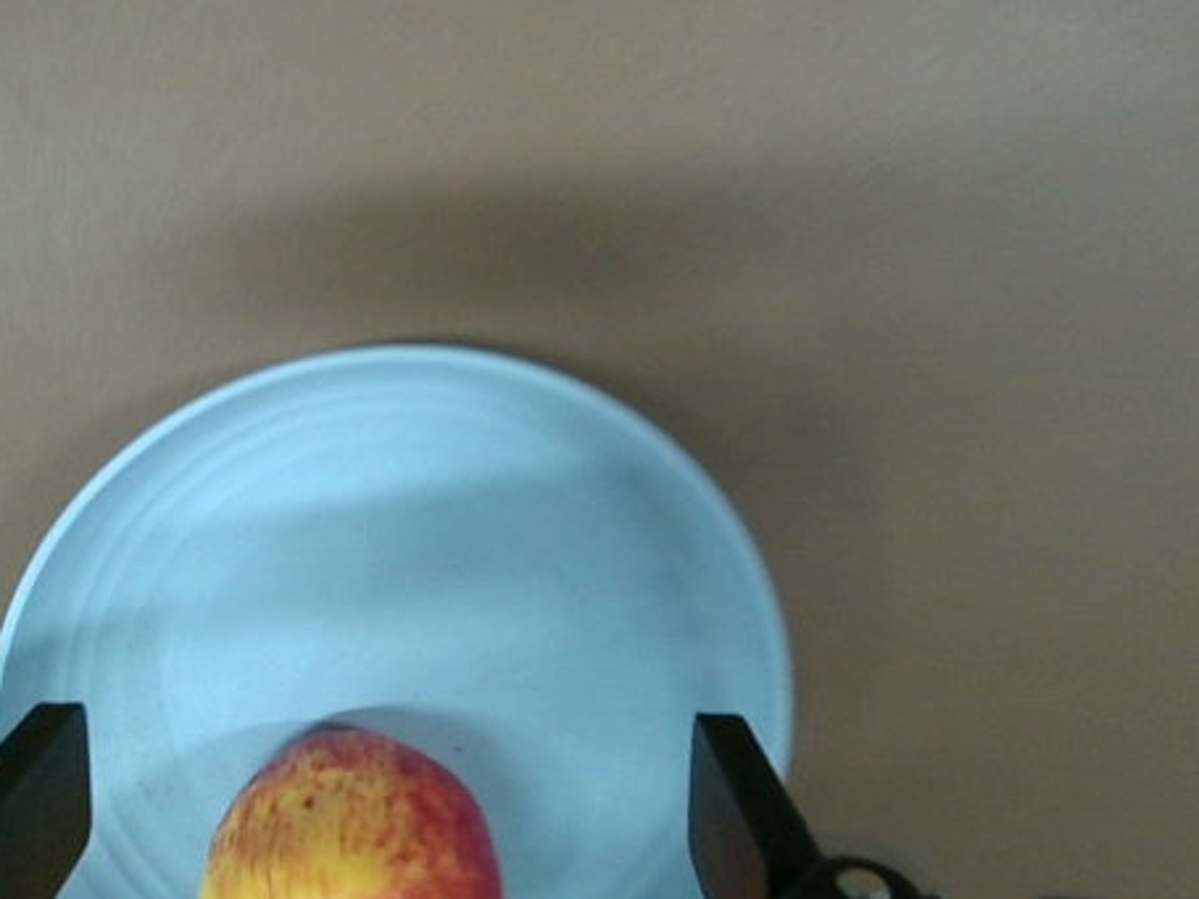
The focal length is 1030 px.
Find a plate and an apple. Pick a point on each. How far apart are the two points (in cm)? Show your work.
Plate: pixel (399, 507), depth: about 26.8 cm
Apple: pixel (349, 879), depth: about 22.2 cm
Offset across the image: about 7.6 cm
Depth offset = 26.8 - 22.2 = 4.6 cm
Total distance = sqrt(offset across the image^2 + depth offset^2) = sqrt(7.6^2 + 4.6^2) = 8.9 cm
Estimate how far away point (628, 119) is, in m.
0.263
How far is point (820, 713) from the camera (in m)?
0.296
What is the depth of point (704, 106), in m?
0.264
